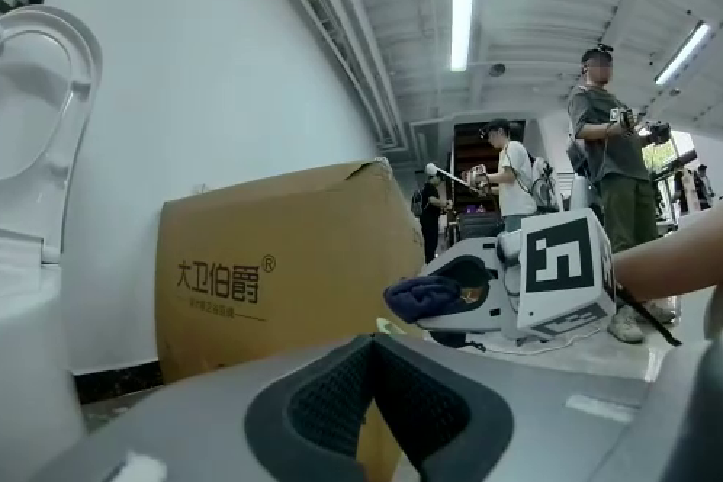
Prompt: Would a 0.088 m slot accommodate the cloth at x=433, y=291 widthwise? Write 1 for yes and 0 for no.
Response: 1

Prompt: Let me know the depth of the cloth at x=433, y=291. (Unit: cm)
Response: 22.4

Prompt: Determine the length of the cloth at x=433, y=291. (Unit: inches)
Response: 3.3

